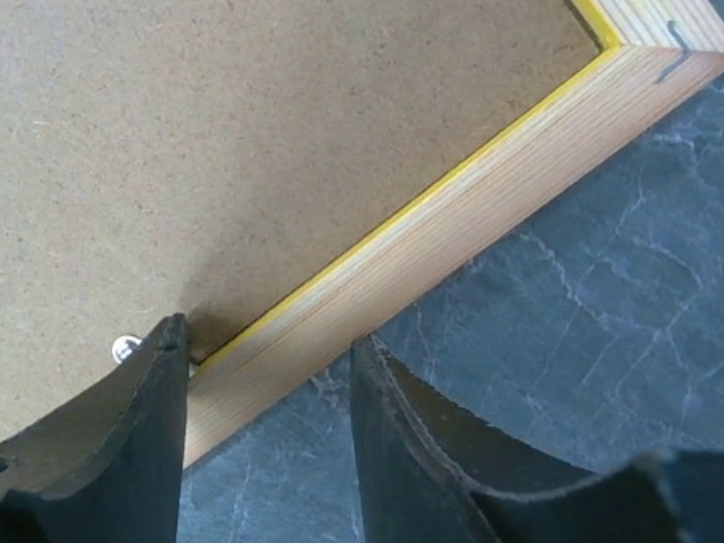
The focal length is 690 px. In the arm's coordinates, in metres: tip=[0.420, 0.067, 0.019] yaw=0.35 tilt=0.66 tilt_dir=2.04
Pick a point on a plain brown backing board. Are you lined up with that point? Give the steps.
Plain brown backing board: at (24, 108)
Where the gripper would land if lowered vertically: (274, 332)
Offset right in the picture ~ -0.054 m
Offset up in the picture ~ 0.048 m
Picture right, in the arm's axes = (cos(yaw), sin(yaw)) = (cos(0.35), sin(0.35)) = (0.939, 0.343)
Picture up, in the arm's axes = (-sin(yaw), cos(yaw)) = (-0.343, 0.939)
Move = offset right * picture right + offset up * picture up = -0.054 * (0.939, 0.343) + 0.048 * (-0.343, 0.939) = (-0.067, 0.027) m
Goal = tip + move = (0.420, 0.067) + (-0.067, 0.027) = (0.353, 0.094) m
Length of the move = sqrt((-0.067)**2 + 0.027**2) = 0.072 m
Lined up (within 0.02 m)? 0.072 >= 0.02, so no
